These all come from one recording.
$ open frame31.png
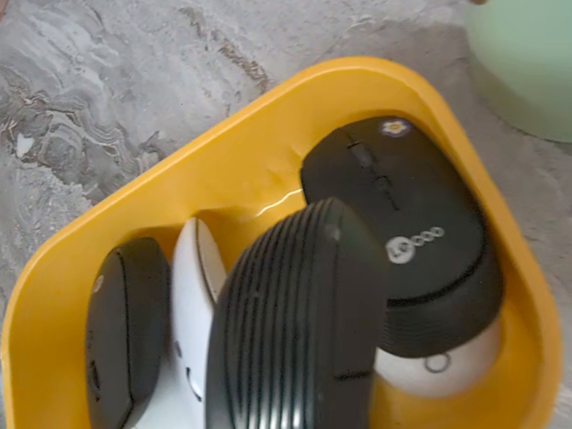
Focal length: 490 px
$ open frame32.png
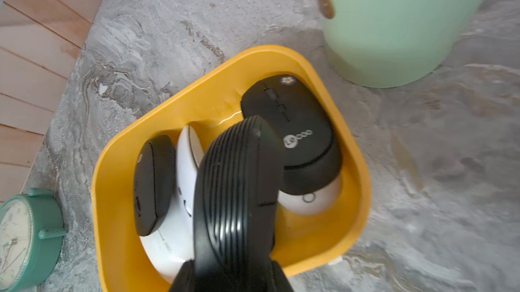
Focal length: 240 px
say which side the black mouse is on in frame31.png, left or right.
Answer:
left
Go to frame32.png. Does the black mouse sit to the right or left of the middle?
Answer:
left
